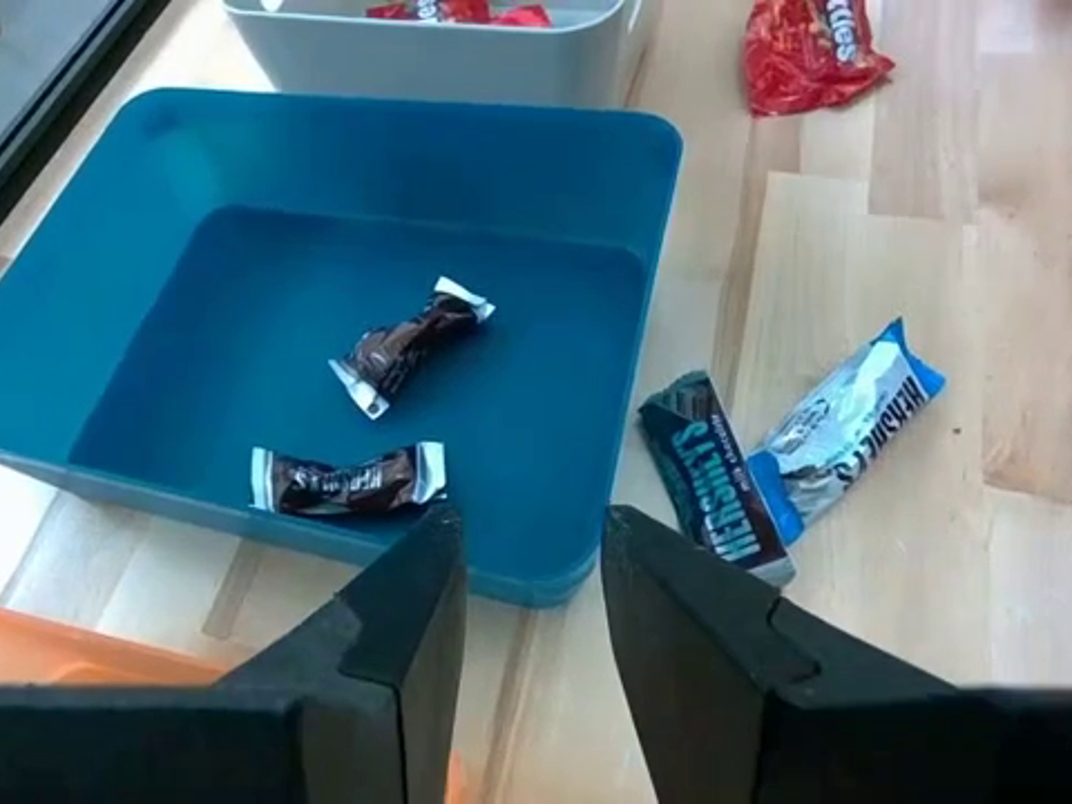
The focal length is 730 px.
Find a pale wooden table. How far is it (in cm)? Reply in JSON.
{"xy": [956, 604], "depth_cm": 23.6}
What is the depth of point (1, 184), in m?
0.408
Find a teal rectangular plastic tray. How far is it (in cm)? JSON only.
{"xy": [150, 266], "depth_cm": 35.5}
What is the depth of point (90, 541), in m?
0.300
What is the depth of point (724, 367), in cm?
29.2
